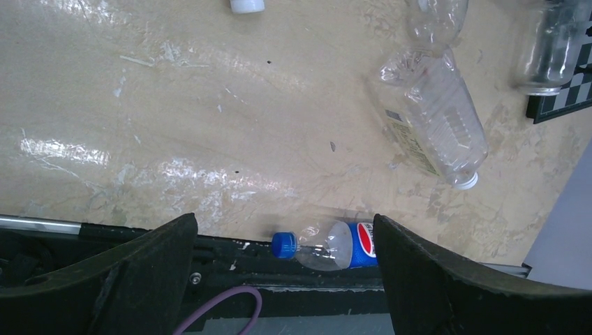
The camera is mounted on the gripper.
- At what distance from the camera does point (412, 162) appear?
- Around 43.3 centimeters.
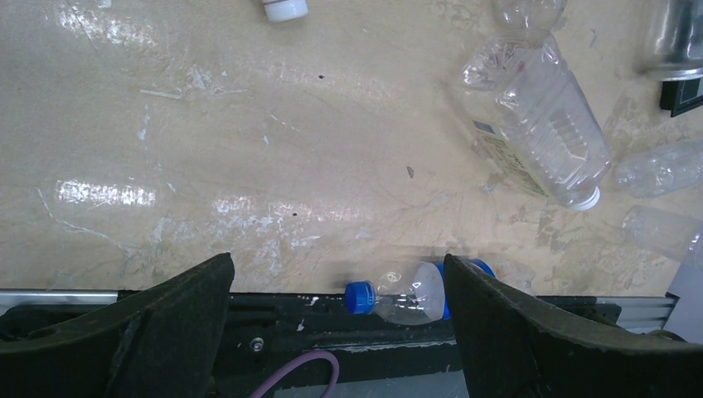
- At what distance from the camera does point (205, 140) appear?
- Around 27.5 centimeters.
